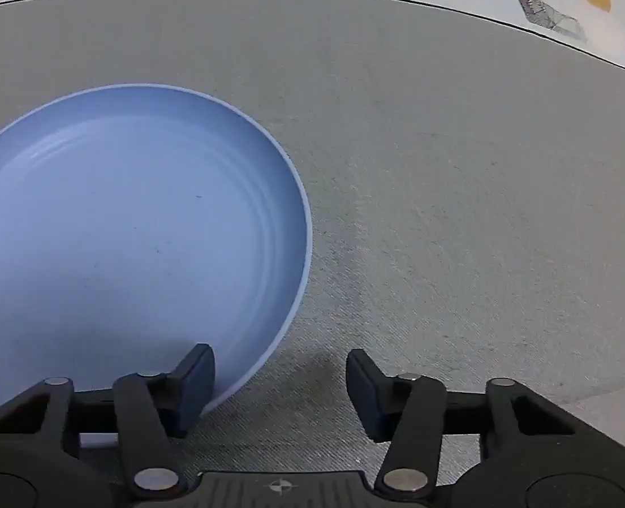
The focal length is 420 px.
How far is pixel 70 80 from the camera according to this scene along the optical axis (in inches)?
9.95

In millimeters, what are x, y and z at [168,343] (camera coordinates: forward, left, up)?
(169, 60, -38)

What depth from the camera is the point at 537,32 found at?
1.376 ft

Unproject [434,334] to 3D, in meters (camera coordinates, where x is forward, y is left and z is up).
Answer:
(0.196, -0.059, -0.038)

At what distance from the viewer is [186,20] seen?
0.308 metres

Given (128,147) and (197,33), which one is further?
(197,33)

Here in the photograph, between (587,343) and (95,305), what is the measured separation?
10.32 inches

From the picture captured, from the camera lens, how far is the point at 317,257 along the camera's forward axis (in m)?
0.206

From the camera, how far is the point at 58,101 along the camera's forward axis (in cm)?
19.5

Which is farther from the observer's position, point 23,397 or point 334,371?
point 334,371

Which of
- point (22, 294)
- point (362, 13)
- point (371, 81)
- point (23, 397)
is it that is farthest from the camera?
point (362, 13)

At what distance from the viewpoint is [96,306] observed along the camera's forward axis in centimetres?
17.1

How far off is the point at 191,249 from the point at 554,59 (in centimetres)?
44.5

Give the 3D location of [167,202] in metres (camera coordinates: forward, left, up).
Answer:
(0.204, 0.073, 0.026)

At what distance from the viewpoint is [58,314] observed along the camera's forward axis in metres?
0.166

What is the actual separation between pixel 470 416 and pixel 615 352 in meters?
0.192

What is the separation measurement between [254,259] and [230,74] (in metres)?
0.154

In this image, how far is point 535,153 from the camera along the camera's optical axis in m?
0.283

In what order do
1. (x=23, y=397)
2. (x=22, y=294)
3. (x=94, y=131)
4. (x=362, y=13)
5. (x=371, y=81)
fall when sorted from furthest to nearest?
(x=362, y=13) → (x=371, y=81) → (x=94, y=131) → (x=22, y=294) → (x=23, y=397)

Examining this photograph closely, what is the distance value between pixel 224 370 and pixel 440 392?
9.2 cm

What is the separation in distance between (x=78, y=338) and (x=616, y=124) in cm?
49.0

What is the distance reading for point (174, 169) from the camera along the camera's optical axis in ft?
0.698

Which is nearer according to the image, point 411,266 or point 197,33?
point 411,266
